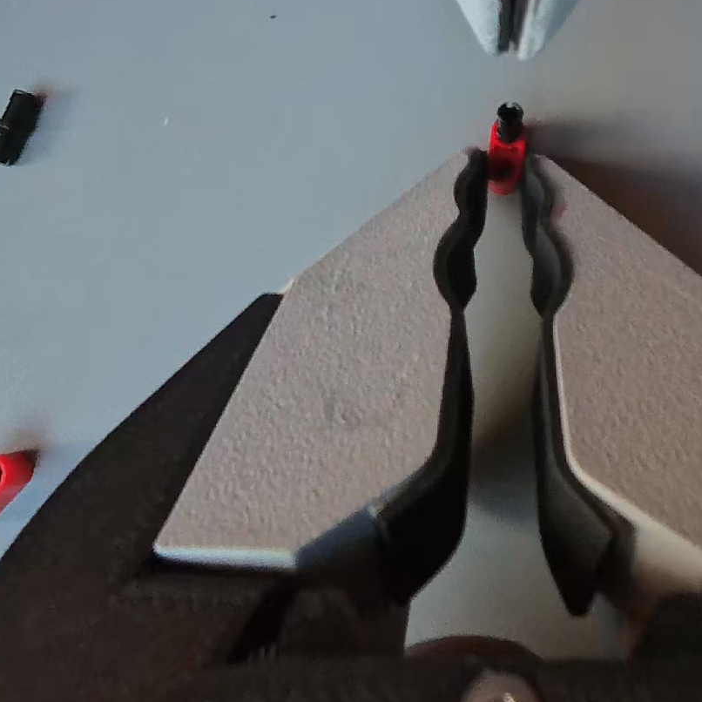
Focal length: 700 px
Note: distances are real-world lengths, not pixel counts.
Prompt: Pixel column 382, row 537 and pixel column 470, row 269: distance?
Response: My estimate is 5.1 cm.

Prompt: Which one is closer up, pixel column 470, row 269 or pixel column 608, row 319?
Response: Pixel column 608, row 319, it seems.

Prompt: Need depth of pixel column 382, row 537 from the camera.
Response: I'd say 7.2 cm.

Prompt: What's the camera's distance to pixel column 415, row 408?
Response: 8.1 cm from the camera.

Prompt: Farther one, pixel column 633, row 182 or pixel column 262, row 581?
Response: Pixel column 633, row 182 is farther.

Prompt: What's the 3D distance pixel column 415, row 408 to pixel column 608, row 319?
Response: About 2.8 cm.

